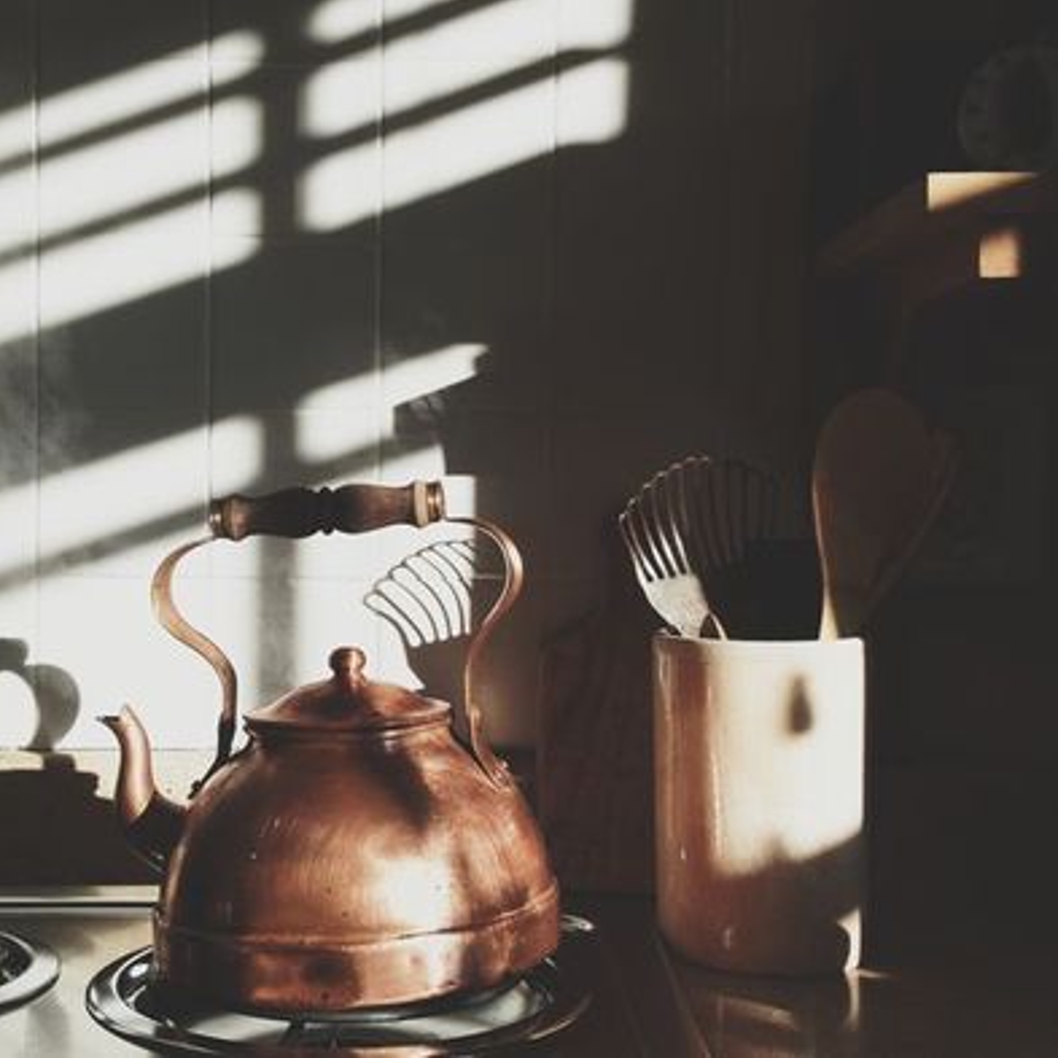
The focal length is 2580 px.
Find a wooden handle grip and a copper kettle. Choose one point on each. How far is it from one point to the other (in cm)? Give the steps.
Wooden handle grip: at (327, 510), depth ~ 128.9 cm
Copper kettle: at (340, 817), depth ~ 120.7 cm
Offset in the image plane ~ 14.1 cm
Depth offset = 128.9 - 120.7 = 8.2 cm
Straight-line distance = sqrt(offset in the image plane**2 + depth offset**2) = sqrt(14.1**2 + 8.2**2) = 16.3 cm
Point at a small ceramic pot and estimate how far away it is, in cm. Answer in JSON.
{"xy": [760, 803], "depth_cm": 130.4}
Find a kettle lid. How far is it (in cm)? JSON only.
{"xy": [348, 701], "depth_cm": 125.9}
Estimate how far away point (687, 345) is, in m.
1.515
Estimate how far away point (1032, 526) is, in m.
1.493
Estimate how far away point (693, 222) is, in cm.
151.6
